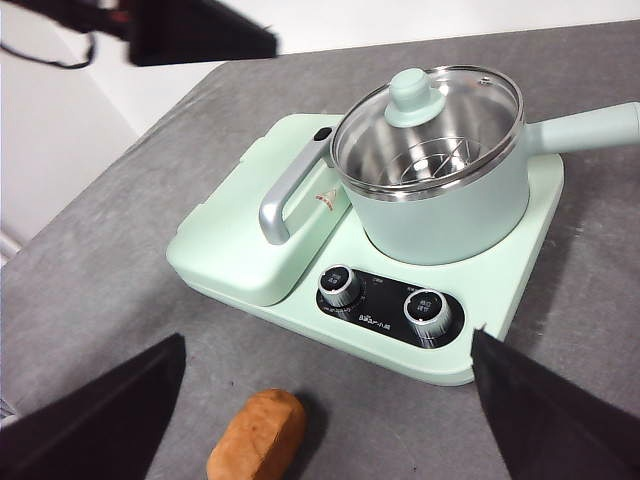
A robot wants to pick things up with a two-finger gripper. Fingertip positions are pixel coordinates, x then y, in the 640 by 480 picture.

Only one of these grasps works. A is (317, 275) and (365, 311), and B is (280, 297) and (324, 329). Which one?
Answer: A

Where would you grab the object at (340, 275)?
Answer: [[322, 312], [357, 268]]

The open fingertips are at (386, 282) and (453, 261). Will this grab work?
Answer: No

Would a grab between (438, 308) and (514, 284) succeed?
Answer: No

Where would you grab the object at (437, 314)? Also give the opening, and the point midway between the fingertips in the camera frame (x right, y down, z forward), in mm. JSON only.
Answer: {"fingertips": [[395, 329], [463, 305]], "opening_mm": 55, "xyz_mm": [78, 61, 348]}

